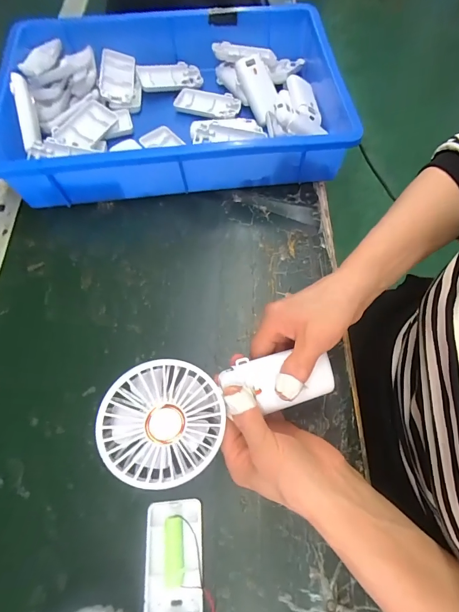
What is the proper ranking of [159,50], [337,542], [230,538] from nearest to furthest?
[337,542] → [230,538] → [159,50]

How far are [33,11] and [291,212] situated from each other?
1.00 m

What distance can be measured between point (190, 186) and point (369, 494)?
38.7cm

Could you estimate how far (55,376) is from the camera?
36.5cm

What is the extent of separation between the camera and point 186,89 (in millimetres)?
528

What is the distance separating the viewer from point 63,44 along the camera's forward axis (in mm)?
534

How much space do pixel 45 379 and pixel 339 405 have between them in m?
0.30

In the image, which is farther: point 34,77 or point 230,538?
point 34,77

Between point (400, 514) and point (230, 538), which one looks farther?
point (230, 538)

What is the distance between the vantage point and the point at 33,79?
490 mm

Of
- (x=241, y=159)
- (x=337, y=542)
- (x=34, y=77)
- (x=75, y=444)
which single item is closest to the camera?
(x=337, y=542)

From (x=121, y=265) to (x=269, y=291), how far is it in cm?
18.0

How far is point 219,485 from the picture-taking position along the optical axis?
298mm

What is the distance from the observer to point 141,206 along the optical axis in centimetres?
45.8

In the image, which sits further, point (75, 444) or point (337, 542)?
point (75, 444)

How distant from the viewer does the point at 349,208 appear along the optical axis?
1.21 metres

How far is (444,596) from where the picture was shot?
0.21 metres

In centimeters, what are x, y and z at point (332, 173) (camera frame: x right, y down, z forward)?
(13.9, -17.5, 43.8)

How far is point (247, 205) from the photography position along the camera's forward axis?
44.6 cm

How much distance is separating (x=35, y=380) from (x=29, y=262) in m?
0.15

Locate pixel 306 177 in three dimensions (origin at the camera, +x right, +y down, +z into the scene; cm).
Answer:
(10.5, -17.1, 44.4)

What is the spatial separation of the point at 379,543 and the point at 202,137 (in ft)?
1.59

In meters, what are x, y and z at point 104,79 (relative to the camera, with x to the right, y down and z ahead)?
(-0.187, -0.345, 0.539)
